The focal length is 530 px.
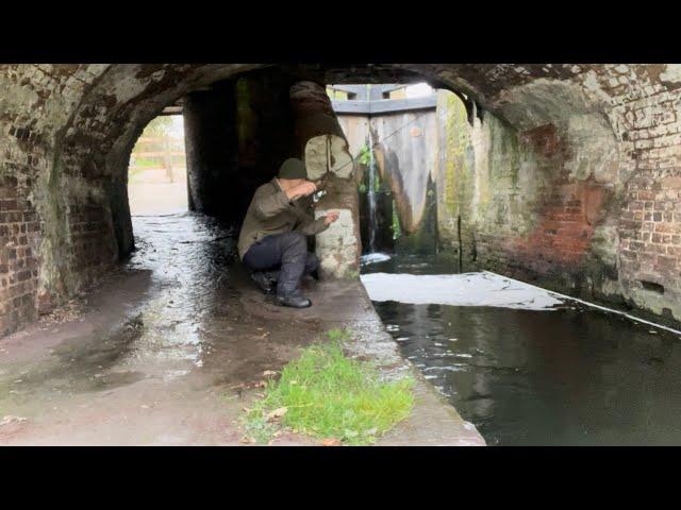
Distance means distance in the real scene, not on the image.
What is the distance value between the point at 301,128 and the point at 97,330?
13.3 feet

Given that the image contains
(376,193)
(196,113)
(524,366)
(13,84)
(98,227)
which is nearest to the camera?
(13,84)

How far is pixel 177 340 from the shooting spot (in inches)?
177

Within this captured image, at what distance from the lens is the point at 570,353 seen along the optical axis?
226 inches

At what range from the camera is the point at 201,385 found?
11.2 ft

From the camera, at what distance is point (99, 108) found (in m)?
5.91

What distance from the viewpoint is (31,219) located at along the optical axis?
4938 mm

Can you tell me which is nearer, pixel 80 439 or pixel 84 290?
pixel 80 439

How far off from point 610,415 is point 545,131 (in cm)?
546

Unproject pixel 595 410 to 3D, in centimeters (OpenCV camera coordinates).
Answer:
(209, 128, 437)

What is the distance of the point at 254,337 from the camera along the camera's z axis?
452 cm

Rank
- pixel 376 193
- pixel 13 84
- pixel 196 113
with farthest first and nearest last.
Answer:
pixel 376 193 > pixel 196 113 > pixel 13 84

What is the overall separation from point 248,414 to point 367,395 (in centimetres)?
66

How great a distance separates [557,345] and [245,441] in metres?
4.50

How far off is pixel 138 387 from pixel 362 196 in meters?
12.4

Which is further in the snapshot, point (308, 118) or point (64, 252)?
point (308, 118)

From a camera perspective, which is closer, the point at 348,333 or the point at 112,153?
the point at 348,333

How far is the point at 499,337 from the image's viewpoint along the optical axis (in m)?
6.43

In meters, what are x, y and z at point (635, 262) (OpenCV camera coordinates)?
(3.68, 0.10, 6.64)

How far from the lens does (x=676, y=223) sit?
5.89 meters

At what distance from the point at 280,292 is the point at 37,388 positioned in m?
2.66

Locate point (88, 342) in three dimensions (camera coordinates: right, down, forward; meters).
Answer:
(-2.10, 0.73, 4.45)

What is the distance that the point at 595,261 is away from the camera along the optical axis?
25.0 feet
